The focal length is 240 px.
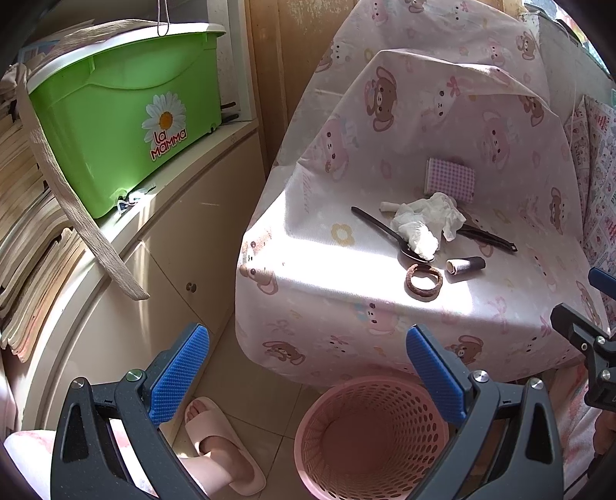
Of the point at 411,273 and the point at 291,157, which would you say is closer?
the point at 411,273

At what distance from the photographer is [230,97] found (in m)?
0.49

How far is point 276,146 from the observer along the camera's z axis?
750mm

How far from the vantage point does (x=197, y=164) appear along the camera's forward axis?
38.1cm

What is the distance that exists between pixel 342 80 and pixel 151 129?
0.33 m

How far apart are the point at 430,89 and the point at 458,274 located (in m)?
0.23

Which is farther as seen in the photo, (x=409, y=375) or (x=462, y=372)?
(x=409, y=375)

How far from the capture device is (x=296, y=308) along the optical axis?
24.0 centimetres

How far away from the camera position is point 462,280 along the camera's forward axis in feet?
0.66

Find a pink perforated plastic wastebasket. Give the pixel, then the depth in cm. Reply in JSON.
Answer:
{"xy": [369, 434], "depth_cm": 41.9}

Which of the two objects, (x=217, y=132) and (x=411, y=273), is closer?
(x=411, y=273)

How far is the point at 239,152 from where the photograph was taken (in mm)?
509

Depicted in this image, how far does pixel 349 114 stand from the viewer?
0.27 meters

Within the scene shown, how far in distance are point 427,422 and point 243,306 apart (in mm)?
367

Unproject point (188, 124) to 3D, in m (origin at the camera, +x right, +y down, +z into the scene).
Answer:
(-0.239, -0.269, 0.380)

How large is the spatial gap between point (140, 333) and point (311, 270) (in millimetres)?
317

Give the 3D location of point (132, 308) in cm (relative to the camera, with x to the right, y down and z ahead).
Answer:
(-27.1, 8.1, 29.0)

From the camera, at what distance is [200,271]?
1.508 ft
